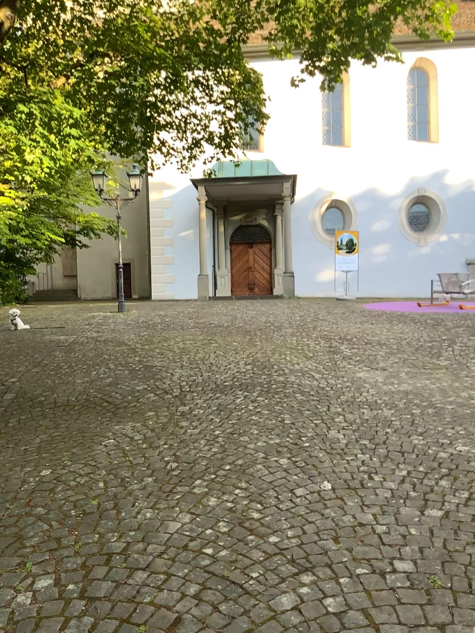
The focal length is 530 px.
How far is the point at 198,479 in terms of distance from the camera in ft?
9.96

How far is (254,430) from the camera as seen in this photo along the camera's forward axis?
389cm

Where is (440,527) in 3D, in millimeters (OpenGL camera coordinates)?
(921, -982, -2373)

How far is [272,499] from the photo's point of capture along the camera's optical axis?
2717 millimetres

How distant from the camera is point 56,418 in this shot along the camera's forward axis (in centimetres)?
478

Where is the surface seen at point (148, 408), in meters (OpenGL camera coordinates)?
(-0.81, -0.90, -4.81)

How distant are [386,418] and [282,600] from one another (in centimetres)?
225

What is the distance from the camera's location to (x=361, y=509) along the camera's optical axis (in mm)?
2574

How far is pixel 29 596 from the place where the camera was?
207 centimetres

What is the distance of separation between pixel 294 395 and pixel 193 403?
0.94 m

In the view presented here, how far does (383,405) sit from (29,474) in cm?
268

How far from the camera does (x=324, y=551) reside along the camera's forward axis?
7.30ft

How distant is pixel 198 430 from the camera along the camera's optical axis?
13.1 feet

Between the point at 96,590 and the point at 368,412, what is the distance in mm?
2586

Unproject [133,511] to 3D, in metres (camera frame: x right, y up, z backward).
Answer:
(-0.53, -1.04, -2.69)

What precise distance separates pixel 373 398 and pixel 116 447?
2170 mm

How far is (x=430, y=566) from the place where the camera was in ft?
6.84
